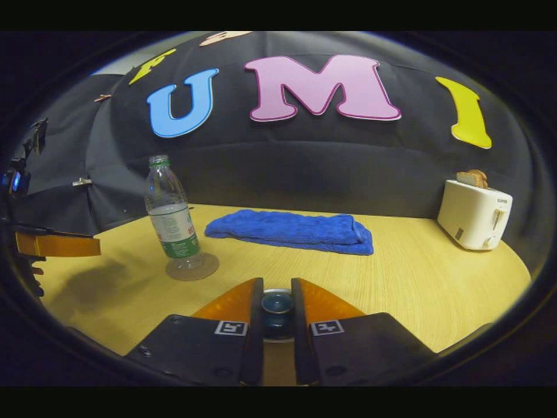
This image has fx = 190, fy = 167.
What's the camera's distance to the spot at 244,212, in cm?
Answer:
46.9cm, roughly.
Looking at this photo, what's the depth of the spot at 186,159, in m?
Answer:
Depth: 0.545m.
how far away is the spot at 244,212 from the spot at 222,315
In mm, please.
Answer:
Best guess: 396mm.
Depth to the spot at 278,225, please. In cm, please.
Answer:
About 39.2cm from the camera.
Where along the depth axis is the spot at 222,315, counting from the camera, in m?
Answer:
I'd estimate 0.081m.
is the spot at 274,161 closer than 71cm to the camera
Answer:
Yes
